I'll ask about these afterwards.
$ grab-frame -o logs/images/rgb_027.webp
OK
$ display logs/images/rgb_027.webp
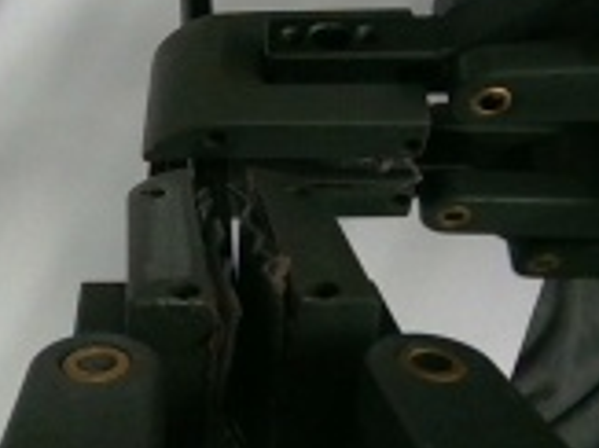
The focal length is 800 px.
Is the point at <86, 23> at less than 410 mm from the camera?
yes
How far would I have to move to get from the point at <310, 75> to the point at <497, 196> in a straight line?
44 mm
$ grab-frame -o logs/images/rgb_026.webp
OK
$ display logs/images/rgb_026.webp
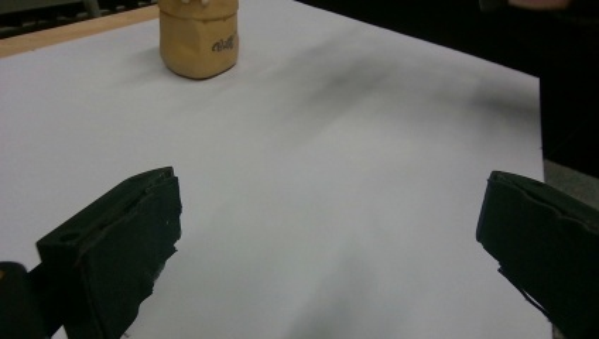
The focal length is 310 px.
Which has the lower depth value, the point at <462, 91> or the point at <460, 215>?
the point at <460, 215>
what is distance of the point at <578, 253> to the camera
62 mm
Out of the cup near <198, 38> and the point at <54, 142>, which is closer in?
the point at <54, 142>
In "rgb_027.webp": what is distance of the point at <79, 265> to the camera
216 mm
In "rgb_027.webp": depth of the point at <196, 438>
76 mm
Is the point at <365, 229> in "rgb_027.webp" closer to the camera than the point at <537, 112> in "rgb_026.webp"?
yes
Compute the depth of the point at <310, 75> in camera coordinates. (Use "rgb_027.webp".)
130 mm
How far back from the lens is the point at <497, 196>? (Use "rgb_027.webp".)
153 mm
